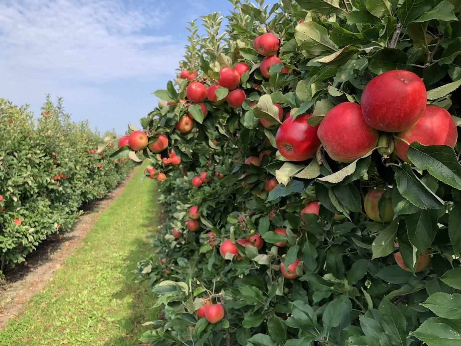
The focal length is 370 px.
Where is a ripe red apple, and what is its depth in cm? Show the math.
Pixel: (393, 100)
Opposite edges: (364, 118), (423, 82)
Span in the image = √((423 − 364)² + (118 − 82)²) = 69 px
True span ≈ 8.0 cm
Distance = focal length × true span ÷ span in the image = 370 × 8.0 ÷ 69 = 42.9 cm
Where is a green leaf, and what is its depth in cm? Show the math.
Pixel: (416, 189)
Opposite edges: (397, 171), (439, 208)
Span in the image = √((439 − 397)² + (208 − 171)²) = 56 px
True span ≈ 6.6 cm
Distance = focal length × true span ÷ span in the image = 370 × 6.6 ÷ 56 = 43.6 cm
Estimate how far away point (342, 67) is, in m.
0.495
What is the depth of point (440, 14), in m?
0.436
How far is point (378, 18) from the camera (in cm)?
49.5
